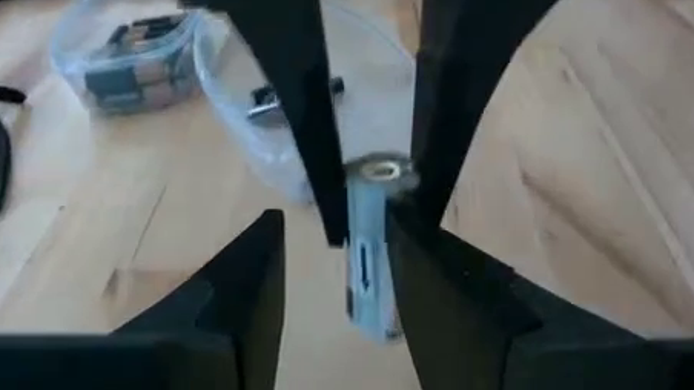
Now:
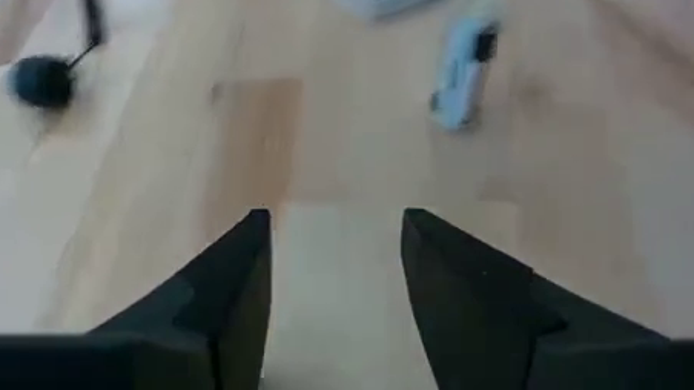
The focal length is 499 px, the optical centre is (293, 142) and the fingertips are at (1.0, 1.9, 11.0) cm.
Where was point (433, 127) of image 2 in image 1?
[354, 340]
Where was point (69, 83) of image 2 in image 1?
out of view
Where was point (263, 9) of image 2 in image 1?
[185, 182]
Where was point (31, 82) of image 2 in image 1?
out of view
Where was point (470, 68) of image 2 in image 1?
[384, 261]
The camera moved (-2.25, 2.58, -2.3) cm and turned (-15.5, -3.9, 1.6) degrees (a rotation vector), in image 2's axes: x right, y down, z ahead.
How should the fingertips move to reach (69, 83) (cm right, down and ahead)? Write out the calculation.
Match in image 1: out of view, so can't triangulate
Depth by eye ~ 26.8 cm
Right of the camera = (x - centre x) * depth / focal length = (69 - 293) * 26.8 / 499 = -12.0 cm
Down from the camera = (y - centre y) * depth / focal length = (83 - 142) * 26.8 / 499 = -3.2 cm
Offset = (right, down, depth) - fingertips = (-12.0, -3.2, 26.8) - (1.0, 1.9, 11.0) = (-13.0, -5.1, 15.8) cm
Between the fingers? no
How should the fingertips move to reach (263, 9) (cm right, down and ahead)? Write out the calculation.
Match in image 1: (185, 182)
Lens distortion: small
Without the rotation = (185, 182) rotated by (15.5, 3.9, -1.6) degrees = (218, 49)
Parallax in x = 218 - 263 = -45 px
Pixels from centre = 218 - 293 = -75 px
Depth = (focal length * move right - pixels from centre * move ahead) / parallax = (499 * (-2.25) - (-75) * (-2.3)) / (-45) = (-1122.75 - 172.5) / (-45) = -1295.25 / (-45) = 28.8 cm
Right of the camera = (x - centre x) * depth / focal length = (263 - 293) * 28.8 / 499 = -1.7 cm
Down from the camera = (y - centre y) * depth / focal length = (9 - 142) * 28.8 / 499 = -7.7 cm
Offset = (right, down, depth) - fingertips = (-1.7, -7.7, 28.8) - (1.0, 1.9, 11.0) = (-2.7, -9.6, 17.8) cm
Between the fingers? no
